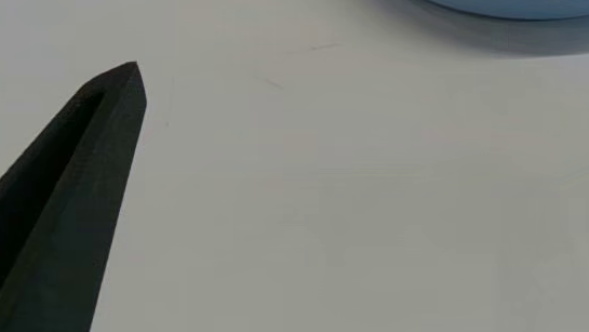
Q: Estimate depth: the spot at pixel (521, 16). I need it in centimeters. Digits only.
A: 30.3
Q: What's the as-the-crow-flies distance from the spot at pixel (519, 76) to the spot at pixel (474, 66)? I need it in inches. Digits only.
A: 0.8
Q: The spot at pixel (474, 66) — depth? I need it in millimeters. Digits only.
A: 303
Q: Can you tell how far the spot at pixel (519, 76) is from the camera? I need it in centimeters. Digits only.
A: 29.5
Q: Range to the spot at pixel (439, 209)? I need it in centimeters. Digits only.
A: 24.8
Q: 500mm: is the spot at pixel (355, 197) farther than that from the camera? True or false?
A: False
